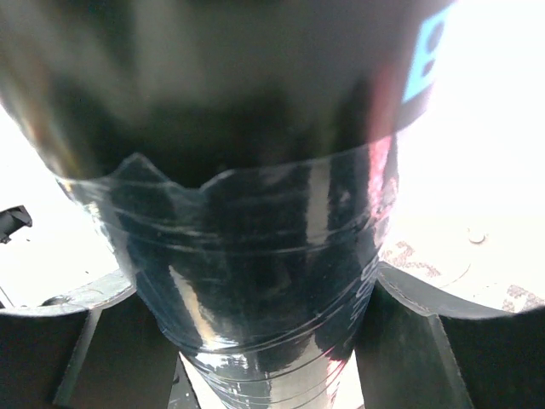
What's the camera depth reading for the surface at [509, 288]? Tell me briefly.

That's 59.7 cm.

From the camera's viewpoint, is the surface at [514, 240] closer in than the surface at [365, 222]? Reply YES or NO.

NO.

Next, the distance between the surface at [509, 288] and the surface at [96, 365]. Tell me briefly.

Around 71.5 cm.

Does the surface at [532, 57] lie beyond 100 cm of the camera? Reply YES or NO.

NO.

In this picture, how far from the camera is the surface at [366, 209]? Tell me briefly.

It's about 6.3 cm away.

